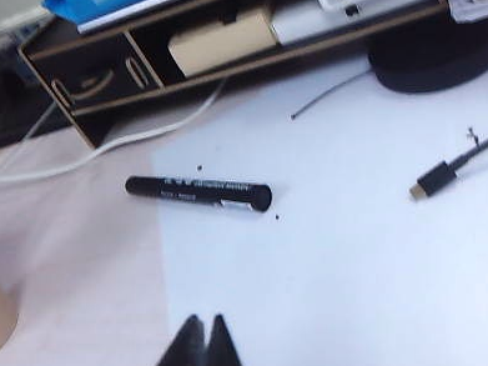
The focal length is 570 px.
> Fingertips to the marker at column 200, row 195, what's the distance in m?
0.299
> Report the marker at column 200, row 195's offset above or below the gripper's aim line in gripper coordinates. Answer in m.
down by 0.178
